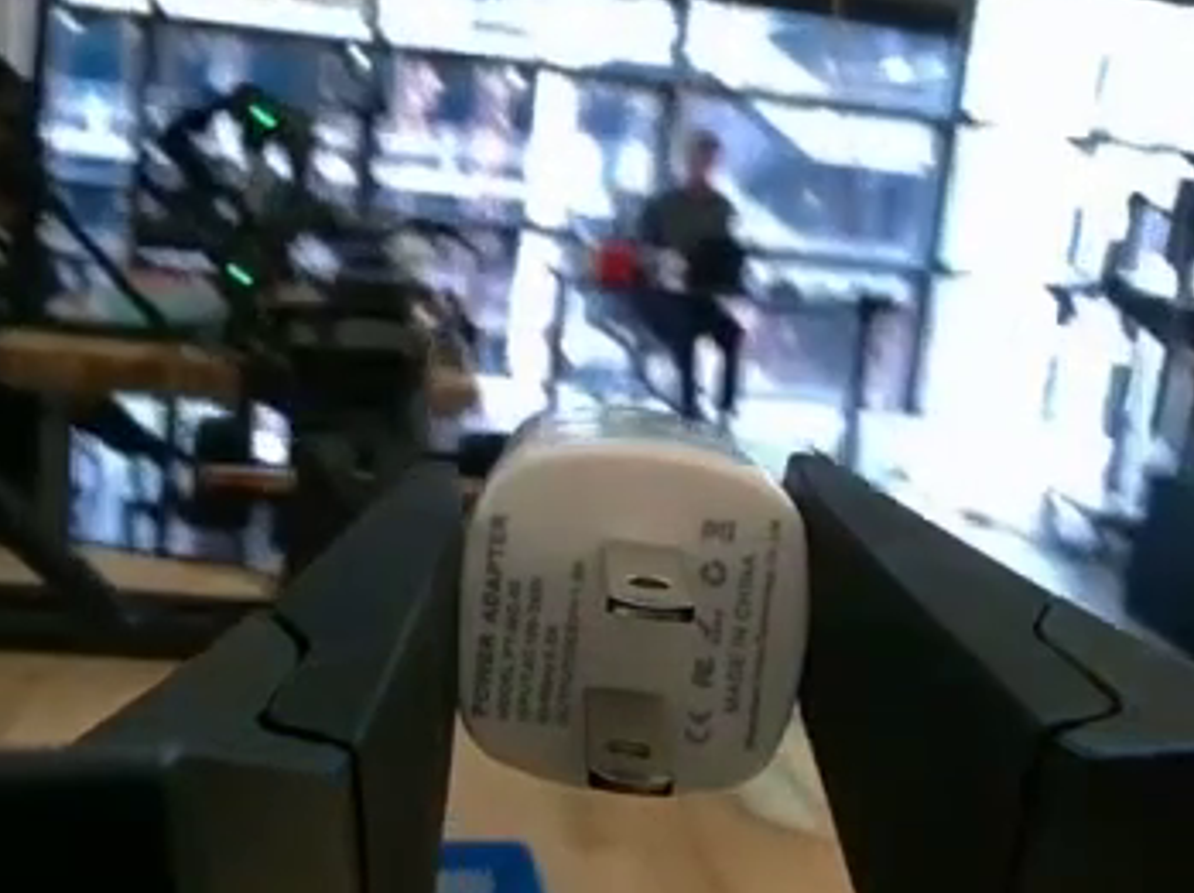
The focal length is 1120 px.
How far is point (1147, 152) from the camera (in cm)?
463.1
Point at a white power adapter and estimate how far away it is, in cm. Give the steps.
Pixel: (634, 535)
Opposite edges: (622, 789), (646, 410)
Apparent span = √((646 − 622)² + (789 − 410)²) = 380 px
Real span ≈ 3.3 cm
Distance = focal length × real span ÷ apparent span = 1120 × 3.3 ÷ 380 = 9.7 cm
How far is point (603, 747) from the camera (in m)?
0.098
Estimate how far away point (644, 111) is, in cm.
444.0
